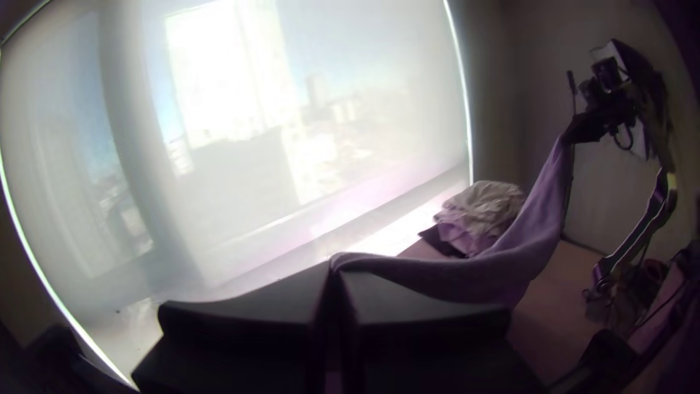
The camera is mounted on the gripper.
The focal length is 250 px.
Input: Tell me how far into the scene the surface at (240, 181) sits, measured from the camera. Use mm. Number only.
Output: 647
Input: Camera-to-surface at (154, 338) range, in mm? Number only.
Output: 574
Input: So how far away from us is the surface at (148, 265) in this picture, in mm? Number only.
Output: 547
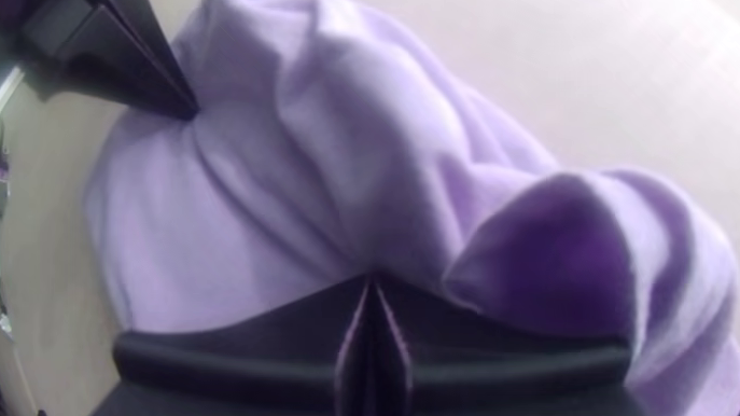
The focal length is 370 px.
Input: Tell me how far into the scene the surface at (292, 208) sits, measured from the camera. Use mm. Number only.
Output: 135
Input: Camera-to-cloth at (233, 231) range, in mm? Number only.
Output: 143
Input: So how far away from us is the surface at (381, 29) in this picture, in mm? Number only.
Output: 137
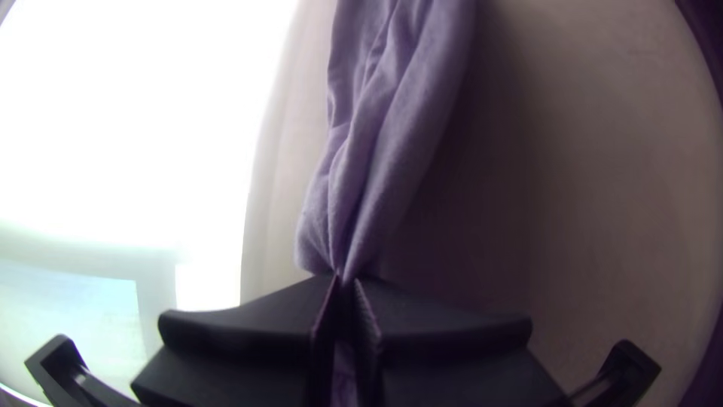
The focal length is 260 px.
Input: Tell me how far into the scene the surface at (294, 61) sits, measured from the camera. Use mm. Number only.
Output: 370
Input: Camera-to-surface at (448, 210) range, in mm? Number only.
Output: 153
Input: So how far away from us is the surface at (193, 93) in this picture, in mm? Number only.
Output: 480
